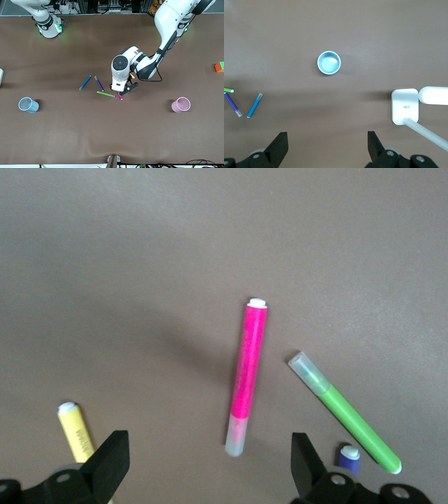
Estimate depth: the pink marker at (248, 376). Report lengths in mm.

224

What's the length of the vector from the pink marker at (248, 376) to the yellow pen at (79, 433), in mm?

157

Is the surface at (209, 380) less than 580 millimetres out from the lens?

Yes.

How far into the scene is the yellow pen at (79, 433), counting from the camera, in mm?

248

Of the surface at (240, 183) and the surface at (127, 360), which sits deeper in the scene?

surface at (127, 360)

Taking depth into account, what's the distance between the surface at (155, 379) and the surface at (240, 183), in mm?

167

